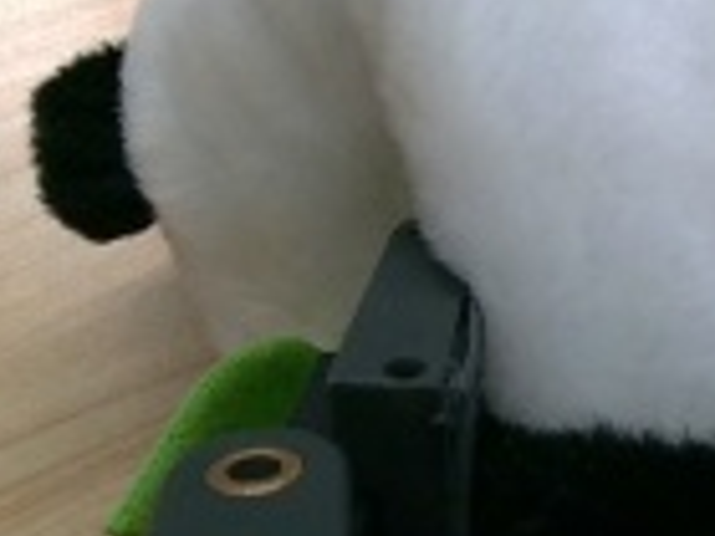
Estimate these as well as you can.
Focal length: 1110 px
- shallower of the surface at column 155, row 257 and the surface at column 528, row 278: surface at column 528, row 278
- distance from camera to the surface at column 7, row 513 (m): 0.163
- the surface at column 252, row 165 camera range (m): 0.117
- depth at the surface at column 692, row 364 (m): 0.080
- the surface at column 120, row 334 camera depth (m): 0.183
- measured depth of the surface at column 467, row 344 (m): 0.084
